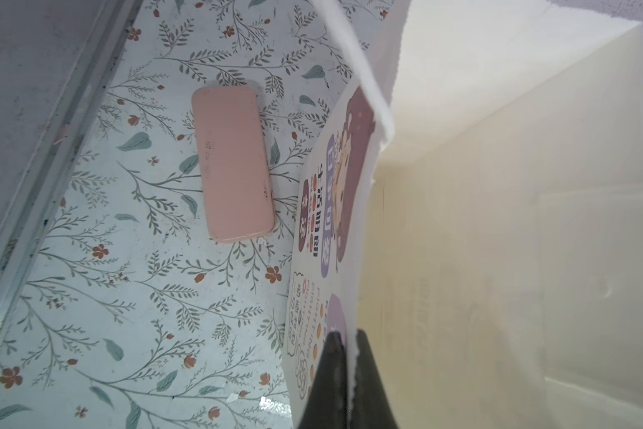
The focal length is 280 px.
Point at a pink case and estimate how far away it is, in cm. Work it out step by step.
Location: (234, 169)
Edge pixels: (224, 87), (243, 239)
Size in pixels = sqrt((243 - 224)**2 + (239 - 87)**2) = 153 px
Physical size ~ 16.0 cm
Distance from the camera = focal length * physical size / size in pixels = 280 * 16.0 / 153 = 29.3 cm
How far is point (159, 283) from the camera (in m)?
0.303
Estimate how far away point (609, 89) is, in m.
0.130
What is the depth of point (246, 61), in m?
0.360
